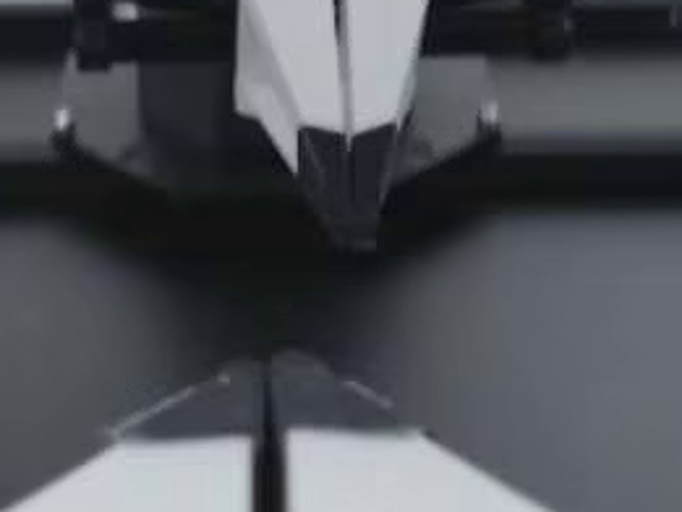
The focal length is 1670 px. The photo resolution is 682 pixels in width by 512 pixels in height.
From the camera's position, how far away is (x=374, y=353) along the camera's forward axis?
597mm

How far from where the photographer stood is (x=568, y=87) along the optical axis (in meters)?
0.773

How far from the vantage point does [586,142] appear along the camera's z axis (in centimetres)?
69.7

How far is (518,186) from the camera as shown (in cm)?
70.1

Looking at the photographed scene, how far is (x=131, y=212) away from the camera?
2.256ft
